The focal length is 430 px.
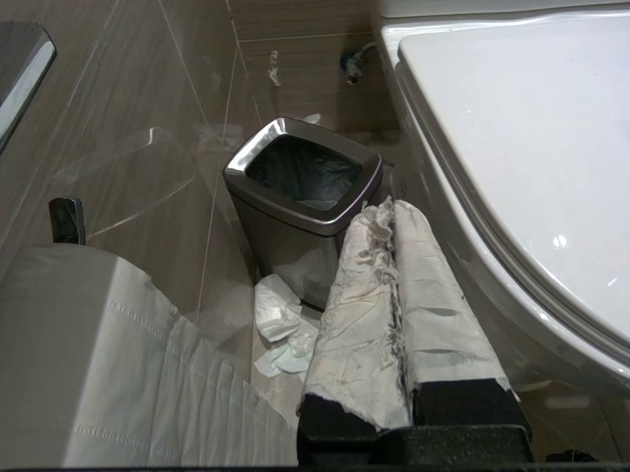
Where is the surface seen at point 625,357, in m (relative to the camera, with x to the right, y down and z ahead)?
(0.258, 0.101, 0.332)

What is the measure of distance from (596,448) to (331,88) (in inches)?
35.78

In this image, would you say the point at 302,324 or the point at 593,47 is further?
the point at 302,324

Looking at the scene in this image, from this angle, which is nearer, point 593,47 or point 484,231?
point 484,231

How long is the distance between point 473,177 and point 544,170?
73mm

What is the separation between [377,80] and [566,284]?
801 mm

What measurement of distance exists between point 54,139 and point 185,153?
266 millimetres

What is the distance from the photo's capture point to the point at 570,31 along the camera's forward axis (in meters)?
0.550

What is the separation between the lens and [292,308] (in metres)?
0.829

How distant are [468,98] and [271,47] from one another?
1.985 feet

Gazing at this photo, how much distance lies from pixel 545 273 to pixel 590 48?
36.3 cm

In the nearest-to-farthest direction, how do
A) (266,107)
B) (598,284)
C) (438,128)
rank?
1. (598,284)
2. (438,128)
3. (266,107)

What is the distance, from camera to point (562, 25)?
0.557m

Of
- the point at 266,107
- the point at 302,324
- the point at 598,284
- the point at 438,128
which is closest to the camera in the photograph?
the point at 598,284

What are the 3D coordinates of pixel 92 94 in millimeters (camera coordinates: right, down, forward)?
(-185, -119, 371)

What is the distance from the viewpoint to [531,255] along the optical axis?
0.372 meters

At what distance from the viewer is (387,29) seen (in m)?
0.654

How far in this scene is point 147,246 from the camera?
45.4 cm

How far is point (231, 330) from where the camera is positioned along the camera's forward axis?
714mm

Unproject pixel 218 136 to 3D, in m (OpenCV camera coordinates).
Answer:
(-0.163, -0.171, 0.751)

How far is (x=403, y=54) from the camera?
56.5 centimetres

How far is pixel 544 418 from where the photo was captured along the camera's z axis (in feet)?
2.139

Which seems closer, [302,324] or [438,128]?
[438,128]
